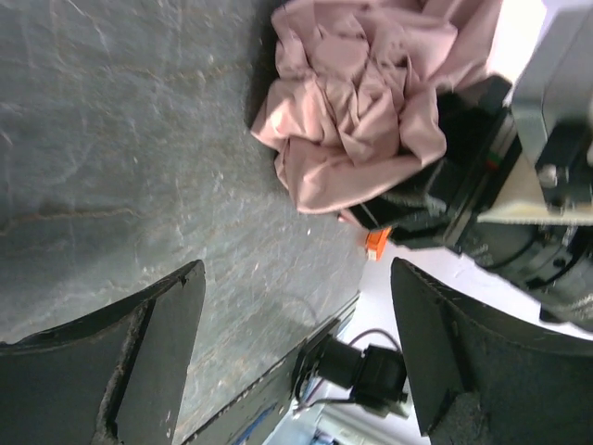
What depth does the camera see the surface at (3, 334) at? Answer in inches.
The depth is 4.3 in.

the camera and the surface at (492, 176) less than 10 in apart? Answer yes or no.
Yes.

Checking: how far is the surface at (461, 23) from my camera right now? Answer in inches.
It's 7.5 in away.

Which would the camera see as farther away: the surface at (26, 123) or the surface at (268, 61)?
It would be the surface at (268, 61).

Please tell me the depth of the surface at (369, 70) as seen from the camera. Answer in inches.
Close to 6.4 in.

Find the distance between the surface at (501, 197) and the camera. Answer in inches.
5.9 in or so.

